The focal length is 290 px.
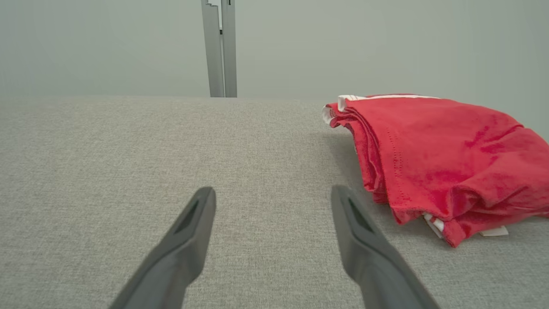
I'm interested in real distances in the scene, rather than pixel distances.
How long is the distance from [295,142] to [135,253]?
0.665 ft

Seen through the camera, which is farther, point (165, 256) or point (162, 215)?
point (162, 215)

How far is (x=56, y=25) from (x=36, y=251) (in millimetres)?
644

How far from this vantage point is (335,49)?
2.256 ft

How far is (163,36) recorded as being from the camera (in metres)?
0.66

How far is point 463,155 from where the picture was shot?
0.25m

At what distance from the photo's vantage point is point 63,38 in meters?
0.64

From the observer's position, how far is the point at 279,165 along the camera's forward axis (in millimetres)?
297

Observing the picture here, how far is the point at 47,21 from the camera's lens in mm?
621

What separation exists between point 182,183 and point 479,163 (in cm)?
25.8

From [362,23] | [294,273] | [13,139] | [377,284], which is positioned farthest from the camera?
[362,23]

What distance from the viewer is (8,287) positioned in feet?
0.57

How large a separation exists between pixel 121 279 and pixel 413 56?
0.74m

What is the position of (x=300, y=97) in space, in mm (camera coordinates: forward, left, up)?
(749, -66, 143)

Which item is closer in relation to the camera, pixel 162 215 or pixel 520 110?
pixel 162 215

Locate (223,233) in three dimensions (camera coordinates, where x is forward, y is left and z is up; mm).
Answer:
(220, 40, -62)

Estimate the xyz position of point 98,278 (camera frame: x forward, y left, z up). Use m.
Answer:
(0.186, 0.121, -0.085)

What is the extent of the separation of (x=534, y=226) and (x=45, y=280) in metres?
0.40

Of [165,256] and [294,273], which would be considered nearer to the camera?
[165,256]

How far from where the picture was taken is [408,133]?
0.800 ft

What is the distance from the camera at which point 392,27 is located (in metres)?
0.66

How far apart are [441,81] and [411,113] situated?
0.58m

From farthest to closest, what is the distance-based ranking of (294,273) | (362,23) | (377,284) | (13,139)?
1. (362,23)
2. (13,139)
3. (294,273)
4. (377,284)
